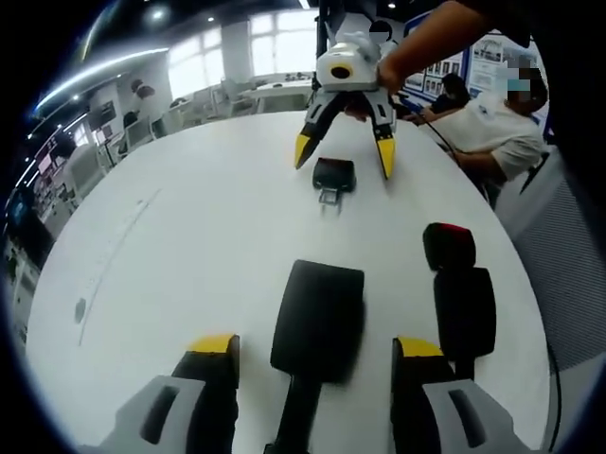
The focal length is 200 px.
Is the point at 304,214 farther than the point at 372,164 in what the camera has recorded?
No

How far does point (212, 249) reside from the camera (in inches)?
7.22

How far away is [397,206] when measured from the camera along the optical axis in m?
0.22

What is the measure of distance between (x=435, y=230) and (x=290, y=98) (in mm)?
1947

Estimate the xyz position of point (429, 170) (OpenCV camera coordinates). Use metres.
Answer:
(0.201, -0.122, 0.287)

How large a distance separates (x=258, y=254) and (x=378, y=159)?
0.820ft

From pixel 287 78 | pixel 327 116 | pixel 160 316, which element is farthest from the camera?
pixel 287 78

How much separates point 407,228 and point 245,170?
0.24 metres

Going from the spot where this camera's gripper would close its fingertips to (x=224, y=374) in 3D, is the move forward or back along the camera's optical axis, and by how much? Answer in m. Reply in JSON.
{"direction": "back", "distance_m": 0.048}

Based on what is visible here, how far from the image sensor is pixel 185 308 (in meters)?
0.14

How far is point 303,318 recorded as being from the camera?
0.11m

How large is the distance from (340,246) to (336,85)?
0.22 m

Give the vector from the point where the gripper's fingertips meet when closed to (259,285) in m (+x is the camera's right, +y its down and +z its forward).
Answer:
(-0.047, -0.022, 0.043)

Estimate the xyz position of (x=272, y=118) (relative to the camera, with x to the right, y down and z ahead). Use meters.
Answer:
(-0.114, -0.348, 0.483)

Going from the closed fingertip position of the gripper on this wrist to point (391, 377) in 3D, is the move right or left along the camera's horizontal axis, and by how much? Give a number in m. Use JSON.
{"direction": "right", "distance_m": 0.051}

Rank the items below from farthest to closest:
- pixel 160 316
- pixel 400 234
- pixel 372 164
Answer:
pixel 372 164, pixel 400 234, pixel 160 316

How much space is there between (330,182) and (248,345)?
0.19m

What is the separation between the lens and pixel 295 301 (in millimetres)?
118

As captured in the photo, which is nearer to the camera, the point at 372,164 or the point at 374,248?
the point at 374,248

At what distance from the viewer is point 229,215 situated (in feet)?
0.71

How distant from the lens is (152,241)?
192 mm

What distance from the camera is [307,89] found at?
4.349ft

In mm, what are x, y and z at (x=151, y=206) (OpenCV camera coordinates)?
(-256, -56, 241)

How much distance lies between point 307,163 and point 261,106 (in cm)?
172.0

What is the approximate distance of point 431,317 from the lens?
134 millimetres

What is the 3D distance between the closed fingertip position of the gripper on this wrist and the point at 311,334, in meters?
0.01
